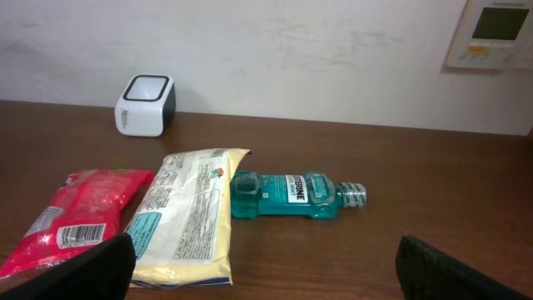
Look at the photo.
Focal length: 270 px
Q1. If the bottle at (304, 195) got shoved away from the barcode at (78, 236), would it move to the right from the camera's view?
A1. yes

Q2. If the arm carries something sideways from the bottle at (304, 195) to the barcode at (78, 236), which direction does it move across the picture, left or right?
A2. left

